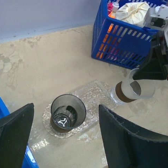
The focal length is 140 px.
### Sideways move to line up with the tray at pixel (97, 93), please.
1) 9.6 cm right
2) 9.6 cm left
1)

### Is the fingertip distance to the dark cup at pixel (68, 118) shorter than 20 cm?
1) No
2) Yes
1)

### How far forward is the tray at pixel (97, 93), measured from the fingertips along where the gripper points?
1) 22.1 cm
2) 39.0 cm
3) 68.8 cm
1)

